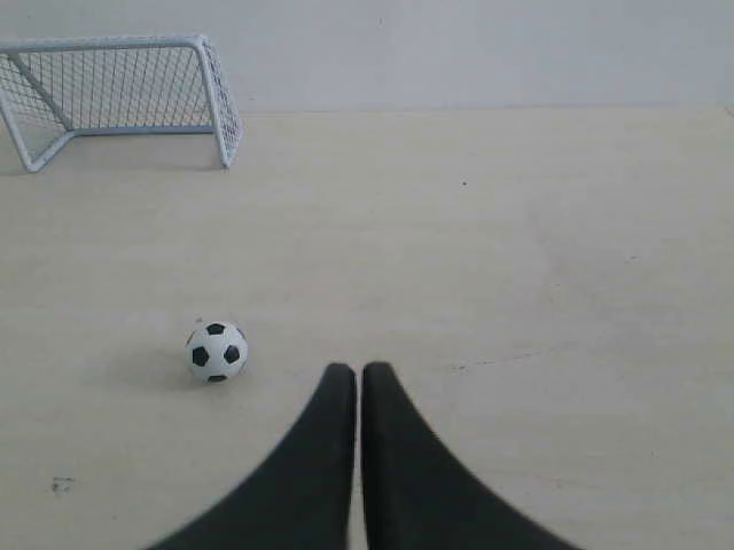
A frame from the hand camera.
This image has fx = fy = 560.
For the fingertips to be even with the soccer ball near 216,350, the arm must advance 18.5 cm.
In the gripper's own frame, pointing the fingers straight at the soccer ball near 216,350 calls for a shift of 8.3 cm left and 9.5 cm down.
